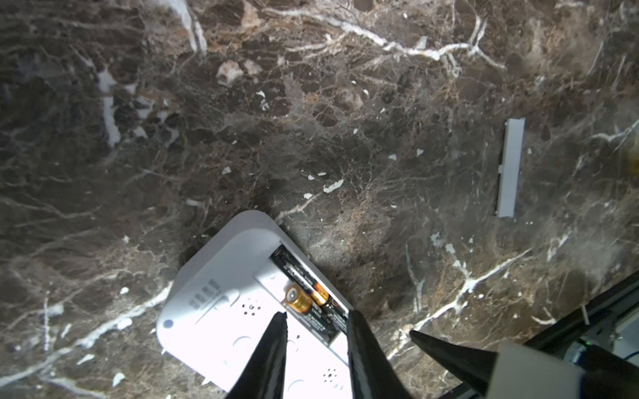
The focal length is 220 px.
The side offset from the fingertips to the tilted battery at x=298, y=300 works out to 0.3 inches left.
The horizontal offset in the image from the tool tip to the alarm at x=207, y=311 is 2.1 inches left.
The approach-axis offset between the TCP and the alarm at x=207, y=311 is 0.5 inches.
